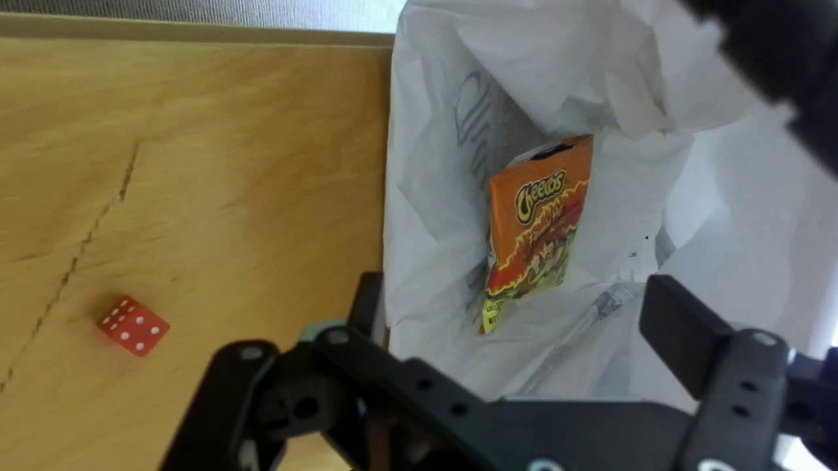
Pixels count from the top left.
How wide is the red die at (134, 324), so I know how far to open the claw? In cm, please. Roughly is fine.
2 cm
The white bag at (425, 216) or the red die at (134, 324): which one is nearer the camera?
the red die
